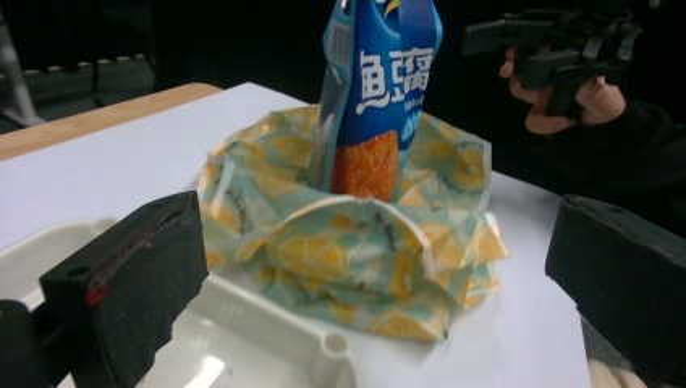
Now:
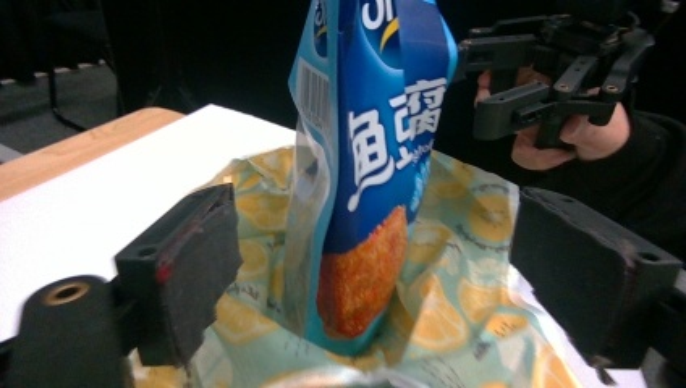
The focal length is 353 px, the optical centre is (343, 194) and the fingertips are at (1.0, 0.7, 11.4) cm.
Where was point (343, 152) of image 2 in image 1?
[355, 73]
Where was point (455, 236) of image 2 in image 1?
[439, 179]
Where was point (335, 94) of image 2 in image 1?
[353, 38]
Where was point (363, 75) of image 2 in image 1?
[371, 29]
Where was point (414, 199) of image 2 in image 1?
[405, 131]
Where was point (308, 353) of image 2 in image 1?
[324, 194]
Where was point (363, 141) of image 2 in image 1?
[369, 74]
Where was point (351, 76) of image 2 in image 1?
[364, 28]
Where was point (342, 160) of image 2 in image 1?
[354, 81]
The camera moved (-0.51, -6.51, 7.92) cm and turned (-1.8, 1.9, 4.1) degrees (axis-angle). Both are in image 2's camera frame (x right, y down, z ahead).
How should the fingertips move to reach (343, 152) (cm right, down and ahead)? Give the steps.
Match in image 1: (355, 73)
Lens distortion: small
Without the rotation = (355, 73) rotated by (1.8, -1.9, -4.1) degrees = (334, 60)
Parallax in y = 60 − 152 = -92 px
Pixels from centre = 60 − 194 = -134 px
Depth = (focal length × move down − pixels from centre × move ahead) / parallax = (353 × (-6.51) − (-134) × 7.92) / (-92) = (-2298.03 − (-1061.28)) / (-92) = -1236.75 / (-92) = 13.4 cm
Right of the camera = (x − centre x) × depth / focal length = (343 − 343) × 13.4 / 353 = 0.0 cm
Down from the camera = (y − centre y) × depth / focal length = (152 − 194) × 13.4 / 353 = -1.6 cm
Offset = (right, down, depth) − fingertips = (0.0, -1.6, 13.4) − (1.0, 0.7, 11.4) = (-1.0, -2.3, 2.0) cm
If I closed now, would that point be between the fingertips? no
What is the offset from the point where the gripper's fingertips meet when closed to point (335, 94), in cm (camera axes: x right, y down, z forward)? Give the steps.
Match in image 1: (353, 38)
Lens distortion: small
Without the rotation = (353, 38) rotated by (1.8, -1.9, -4.1) degrees = (330, 25)
Parallax in y = 25 − 94 = -69 px
Pixels from centre = 25 − 194 = -169 px
Depth = (focal length × move down − pixels from centre × move ahead) / parallax = (353 × (-6.51) − (-169) × 7.92) / (-69) = (-2298.03 − (-1338.48)) / (-69) = -959.55 / (-69) = 13.9 cm
Right of the camera = (x − centre x) × depth / focal length = (335 − 343) × 13.9 / 353 = -0.3 cm
Down from the camera = (y − centre y) × depth / focal length = (94 − 194) × 13.9 / 353 = -3.9 cm
Offset = (right, down, depth) − fingertips = (-0.3, -3.9, 13.9) − (1.0, 0.7, 11.4) = (-1.3, -4.6, 2.5) cm
If I closed now, would that point be between the fingertips? no
